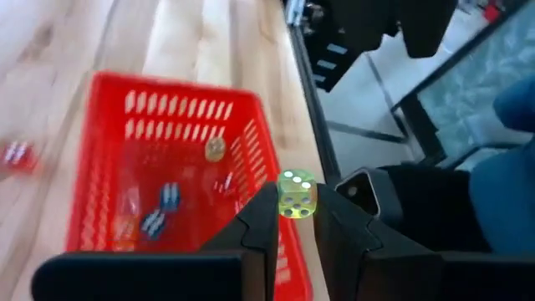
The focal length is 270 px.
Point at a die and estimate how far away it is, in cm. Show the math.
Position in the image: (298, 195)
Endpoints: (297, 170), (297, 218)
Apparent span = 218 − 170 = 48 px
Physical span ≈ 1.9 cm
Distance from the camera = focal length × physical span / apparent span = 270 × 1.9 / 48 = 10.7 cm
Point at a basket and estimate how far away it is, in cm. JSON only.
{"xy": [99, 109], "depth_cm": 16.4}
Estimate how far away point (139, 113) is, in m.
0.20
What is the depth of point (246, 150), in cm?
21.6
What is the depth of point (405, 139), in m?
2.05
